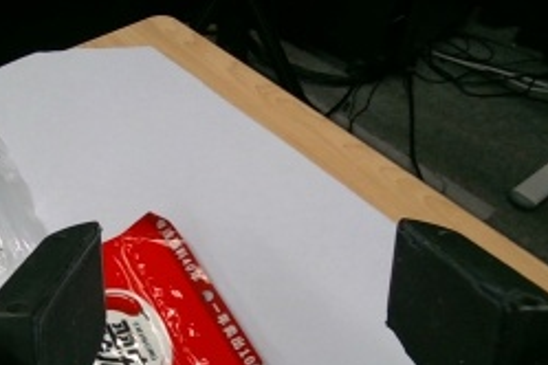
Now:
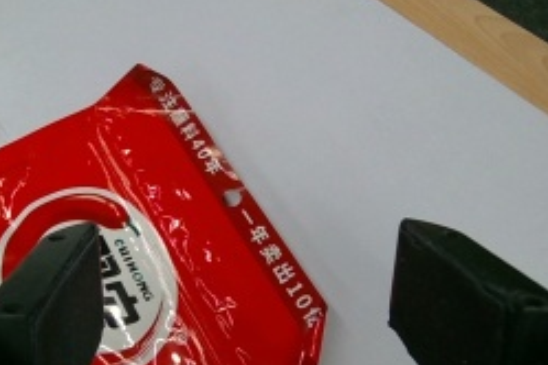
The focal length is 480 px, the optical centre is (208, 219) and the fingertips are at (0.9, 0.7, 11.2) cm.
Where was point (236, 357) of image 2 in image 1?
out of view
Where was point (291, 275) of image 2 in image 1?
[242, 344]
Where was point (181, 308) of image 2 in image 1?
out of view
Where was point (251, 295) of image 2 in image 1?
[218, 357]
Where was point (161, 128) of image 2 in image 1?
[163, 251]
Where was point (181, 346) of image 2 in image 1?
out of view
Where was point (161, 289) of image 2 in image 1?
[162, 353]
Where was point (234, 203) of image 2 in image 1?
[208, 299]
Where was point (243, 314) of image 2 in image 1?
out of view
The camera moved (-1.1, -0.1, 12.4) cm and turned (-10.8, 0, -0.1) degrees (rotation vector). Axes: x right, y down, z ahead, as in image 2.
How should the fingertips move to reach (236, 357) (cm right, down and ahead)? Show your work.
Match in image 1: out of view, so can't triangulate
Estimated depth ≈ 17.3 cm
Right of the camera = (x - centre x) * depth / focal length = (236 - 208) * 17.3 / 480 = 1.0 cm
Down from the camera = (y - centre y) * depth / focal length = (357 - 219) * 17.3 / 480 = 5.0 cm
Offset = (right, down, depth) - fingertips = (1.0, 5.0, 17.3) - (0.9, 0.7, 11.2) = (0.1, 4.3, 6.1) cm
Between the fingers? no
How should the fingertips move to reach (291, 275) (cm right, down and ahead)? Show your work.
Match in image 1: (242, 344)
Lens distortion: small
Corrected for the turn = (242, 344) rotated by (10.8, 0, 0.1) degrees = (241, 251)
Disparity in x = 241 - 291 = -50 px
Pixels from centre = 241 - 208 = 33 px
Depth = (focal length * move right - pixels from centre * move ahead) / disparity = (480 * (-1.1) - 33 * 12.4) / (-50) = (-528 - 409.2) / (-50) = -937.2 / (-50) = 18.7 cm
Right of the camera = (x - centre x) * depth / focal length = (291 - 208) * 18.7 / 480 = 3.2 cm
Down from the camera = (y - centre y) * depth / focal length = (275 - 219) * 18.7 / 480 = 2.2 cm
Offset = (right, down, depth) - fingertips = (3.2, 2.2, 18.7) - (0.9, 0.7, 11.2) = (2.3, 1.5, 7.5) cm
Between the fingers? no
